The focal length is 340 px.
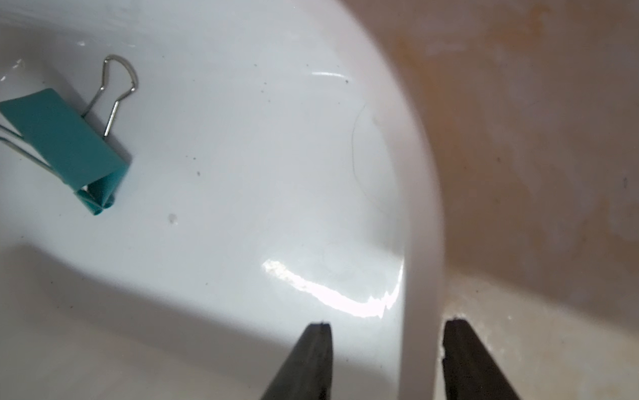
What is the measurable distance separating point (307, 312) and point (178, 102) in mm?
96

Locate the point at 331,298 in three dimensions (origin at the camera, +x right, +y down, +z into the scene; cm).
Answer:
(0.6, 3.5, 14.0)

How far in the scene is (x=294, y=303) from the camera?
0.148 m

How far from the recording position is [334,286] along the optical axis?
0.139 m

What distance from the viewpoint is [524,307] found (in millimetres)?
113

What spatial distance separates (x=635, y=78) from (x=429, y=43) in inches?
2.49

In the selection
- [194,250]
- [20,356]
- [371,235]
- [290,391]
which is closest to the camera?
[290,391]

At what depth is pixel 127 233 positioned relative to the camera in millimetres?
180

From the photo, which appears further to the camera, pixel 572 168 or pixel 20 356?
pixel 20 356

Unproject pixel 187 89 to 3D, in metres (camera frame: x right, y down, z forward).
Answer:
(-0.052, -0.043, 0.145)

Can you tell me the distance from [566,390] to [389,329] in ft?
0.210

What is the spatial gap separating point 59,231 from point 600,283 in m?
0.241

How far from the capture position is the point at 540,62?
0.307ft

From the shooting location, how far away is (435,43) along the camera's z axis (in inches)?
4.18

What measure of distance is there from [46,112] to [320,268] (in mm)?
138

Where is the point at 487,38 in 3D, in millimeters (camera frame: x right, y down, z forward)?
(55, -49, 99)

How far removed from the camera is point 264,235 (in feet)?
0.480

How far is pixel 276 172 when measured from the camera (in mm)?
137

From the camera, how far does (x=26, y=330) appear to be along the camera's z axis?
19.4 cm

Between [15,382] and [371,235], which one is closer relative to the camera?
[371,235]

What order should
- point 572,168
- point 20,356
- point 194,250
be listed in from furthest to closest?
point 20,356, point 194,250, point 572,168

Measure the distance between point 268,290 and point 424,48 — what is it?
0.108 m

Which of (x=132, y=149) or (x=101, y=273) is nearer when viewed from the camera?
(x=132, y=149)
